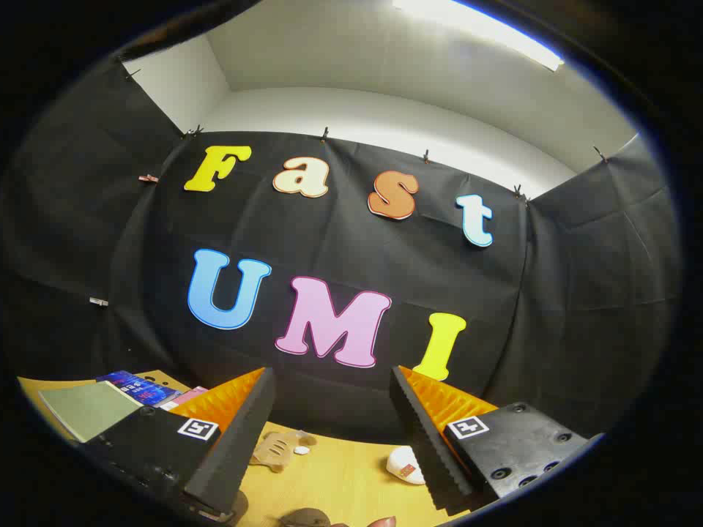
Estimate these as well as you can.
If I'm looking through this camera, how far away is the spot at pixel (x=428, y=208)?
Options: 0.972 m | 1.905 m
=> 0.972 m
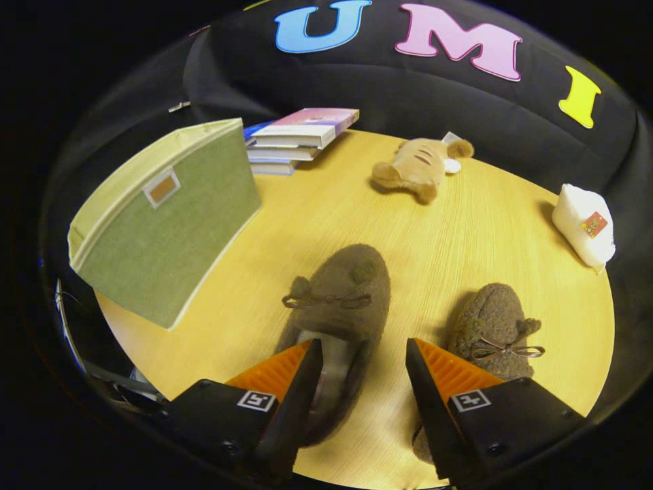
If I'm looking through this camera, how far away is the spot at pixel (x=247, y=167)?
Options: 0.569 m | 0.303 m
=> 0.303 m
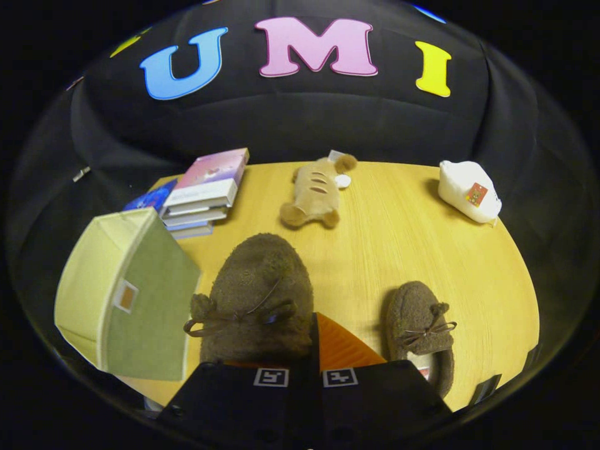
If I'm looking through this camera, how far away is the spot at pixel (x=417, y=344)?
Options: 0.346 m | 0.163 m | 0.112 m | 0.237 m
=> 0.163 m
